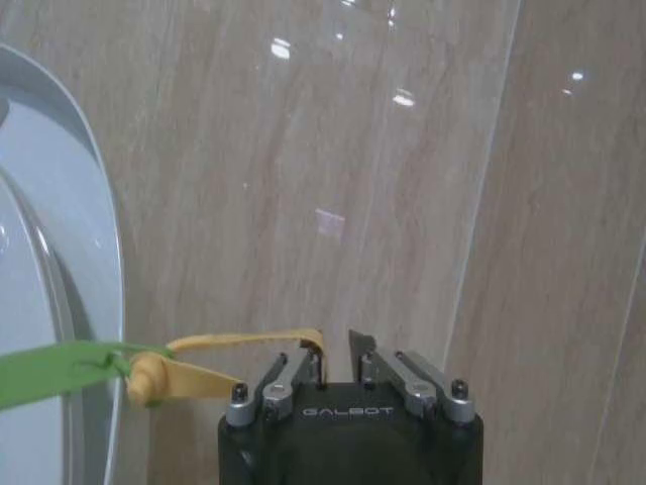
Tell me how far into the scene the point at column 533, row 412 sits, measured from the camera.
Its depth is about 32.4 centimetres.

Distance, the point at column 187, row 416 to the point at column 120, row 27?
~43.6 centimetres

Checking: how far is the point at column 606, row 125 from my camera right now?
Its depth is about 30.7 centimetres.

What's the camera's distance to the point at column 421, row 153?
About 49.5 centimetres.

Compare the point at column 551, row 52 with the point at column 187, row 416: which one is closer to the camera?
The point at column 551, row 52 is the nearer one.

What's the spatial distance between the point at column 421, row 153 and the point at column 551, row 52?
18.3 centimetres or so.

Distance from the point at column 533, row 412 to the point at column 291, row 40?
Looks like 46.5 centimetres.

